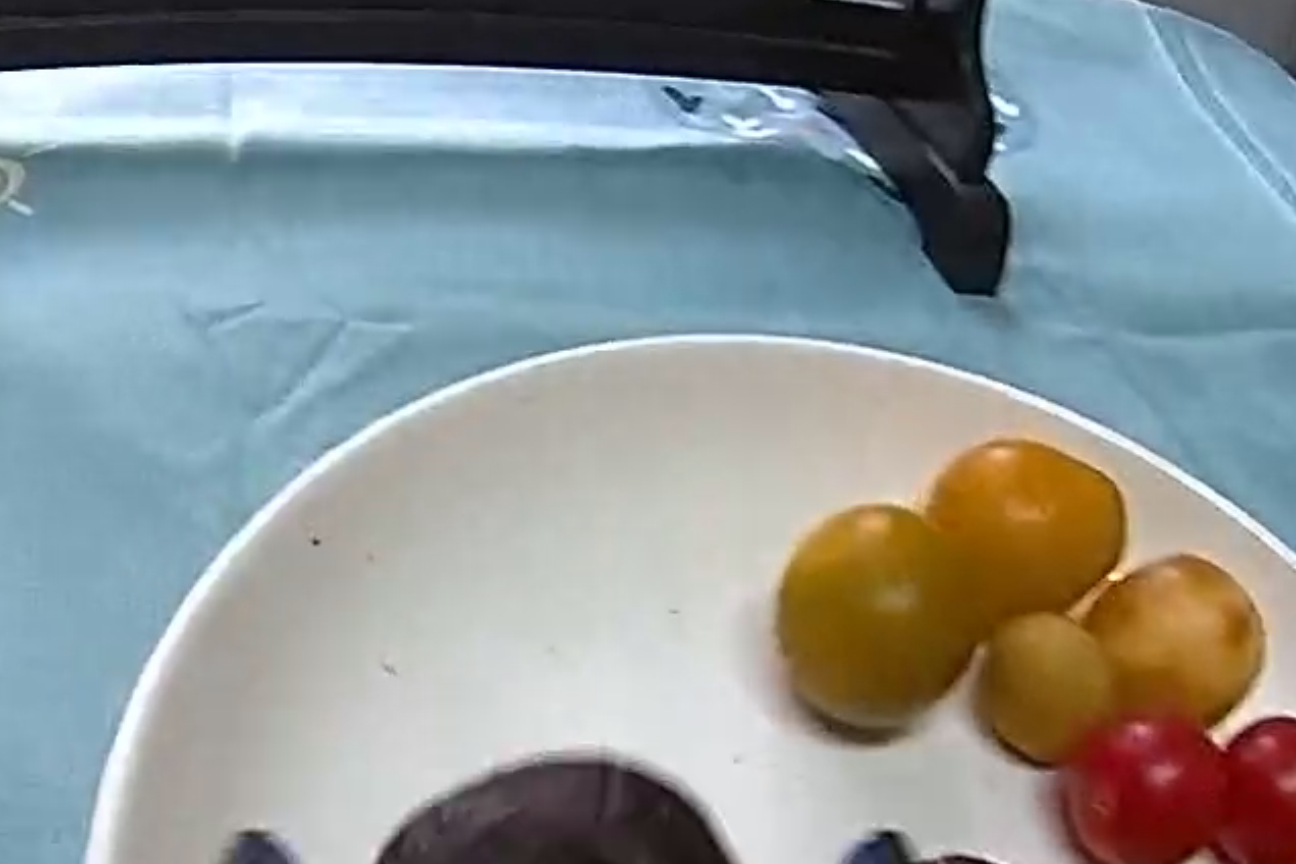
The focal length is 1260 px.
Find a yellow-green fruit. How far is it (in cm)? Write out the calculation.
Position in the image: (873, 598)
Edge pixels: (840, 513), (909, 720)
Apparent span = √((909 − 840)² + (720 − 513)²) = 218 px
Physical span ≈ 3.9 cm
Distance from the camera = focal length × physical span / apparent span = 1260 × 3.9 / 218 = 22.5 cm
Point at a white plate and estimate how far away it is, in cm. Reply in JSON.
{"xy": [545, 553], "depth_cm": 23.1}
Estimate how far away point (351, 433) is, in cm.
25.9
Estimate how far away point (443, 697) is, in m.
0.212
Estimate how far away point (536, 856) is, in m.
0.111
